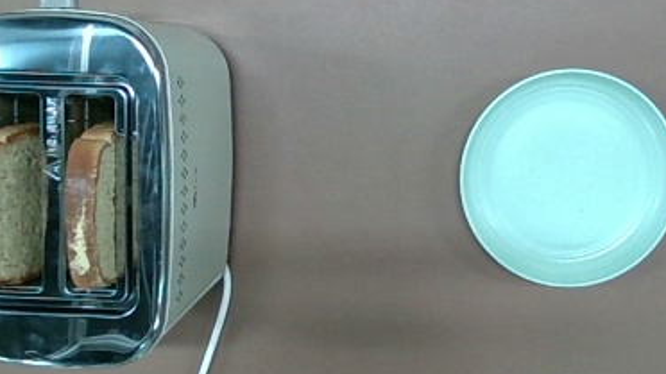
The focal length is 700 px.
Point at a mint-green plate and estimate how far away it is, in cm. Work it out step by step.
Pixel: (570, 161)
Endpoints: (570, 70), (570, 285)
Span in pixels = 285 − 70 = 215 px
Physical span ≈ 19.7 cm
Depth = focal length × physical span / span in pixels = 700 × 19.7 / 215 = 64.1 cm
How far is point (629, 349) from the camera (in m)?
0.66
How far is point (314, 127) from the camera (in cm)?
64.7
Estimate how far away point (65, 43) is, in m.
0.46
